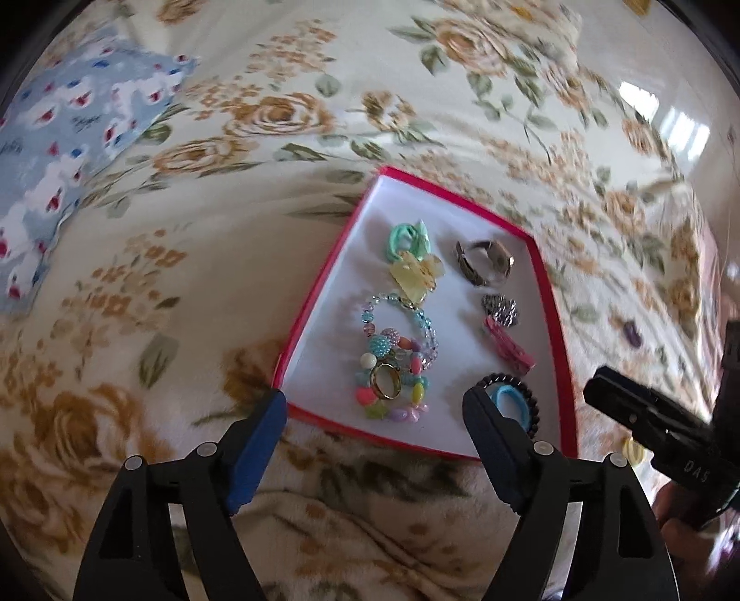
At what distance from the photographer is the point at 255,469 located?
7.5cm

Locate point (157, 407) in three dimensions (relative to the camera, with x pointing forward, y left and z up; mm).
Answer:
(151, 150, -64)

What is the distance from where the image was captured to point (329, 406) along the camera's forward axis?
17.1cm

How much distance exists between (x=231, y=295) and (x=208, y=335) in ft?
0.127

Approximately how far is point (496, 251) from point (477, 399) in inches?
9.60

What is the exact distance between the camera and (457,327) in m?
0.236

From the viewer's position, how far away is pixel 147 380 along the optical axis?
0.520ft

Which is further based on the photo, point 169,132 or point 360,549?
point 169,132

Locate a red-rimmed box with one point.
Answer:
(309, 315)

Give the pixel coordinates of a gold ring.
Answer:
(386, 380)

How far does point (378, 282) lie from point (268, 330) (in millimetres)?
97

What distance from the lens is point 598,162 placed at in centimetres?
49.1

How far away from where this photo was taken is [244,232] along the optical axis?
250mm

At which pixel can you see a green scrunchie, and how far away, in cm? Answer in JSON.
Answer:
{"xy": [407, 238], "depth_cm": 26.8}

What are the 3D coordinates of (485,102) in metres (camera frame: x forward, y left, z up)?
(0.433, -0.225, 0.428)

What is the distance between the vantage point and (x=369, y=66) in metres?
0.363

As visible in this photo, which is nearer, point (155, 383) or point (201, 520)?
point (201, 520)

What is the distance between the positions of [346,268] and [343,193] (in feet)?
0.424

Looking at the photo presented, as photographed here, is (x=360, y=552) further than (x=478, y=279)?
No

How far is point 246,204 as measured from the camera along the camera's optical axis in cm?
27.4
